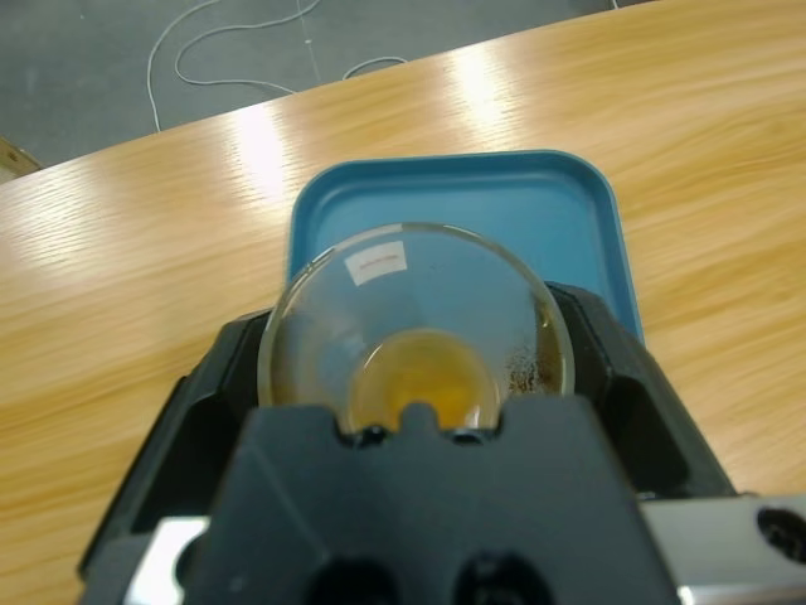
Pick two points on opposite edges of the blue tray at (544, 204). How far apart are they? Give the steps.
Actual size ≈ 17.3 cm
Edges: (300, 192), (624, 248)
Size in pixels = √((624 - 300)² + (248 - 192)²) = 329 px
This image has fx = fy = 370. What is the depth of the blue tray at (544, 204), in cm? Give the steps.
Distance from the camera = focal length × actual size / size in pixels = 370 × 17.3 / 329 = 19.5 cm
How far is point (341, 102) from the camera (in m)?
0.24
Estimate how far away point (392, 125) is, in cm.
23.0
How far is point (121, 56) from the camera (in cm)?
134.4
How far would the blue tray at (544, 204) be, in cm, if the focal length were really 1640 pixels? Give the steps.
Distance from the camera = focal length × actual size / size in pixels = 1640 × 17.3 / 329 = 86.2 cm
